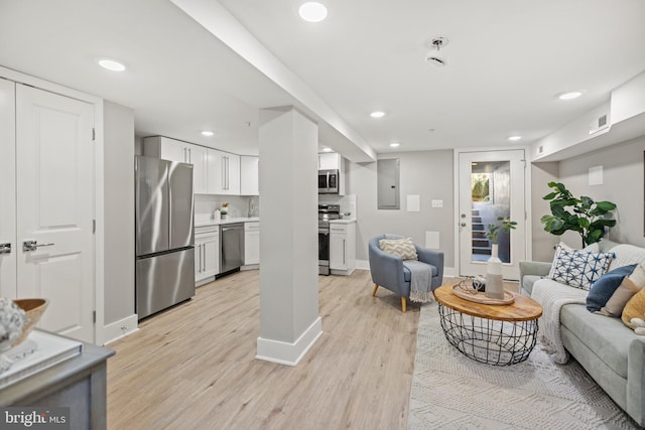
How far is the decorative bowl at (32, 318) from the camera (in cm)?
81.1
